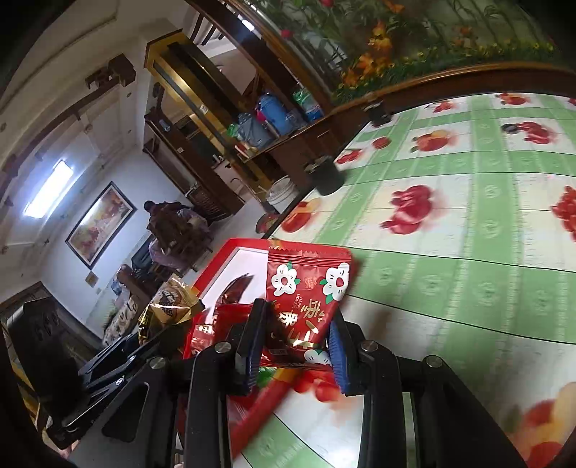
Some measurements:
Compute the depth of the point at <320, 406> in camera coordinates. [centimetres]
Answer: 14.3 cm.
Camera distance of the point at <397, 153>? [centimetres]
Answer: 34.1 cm.
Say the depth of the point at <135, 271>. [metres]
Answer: 3.671 m.
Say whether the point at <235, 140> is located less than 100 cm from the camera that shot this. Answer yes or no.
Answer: No.
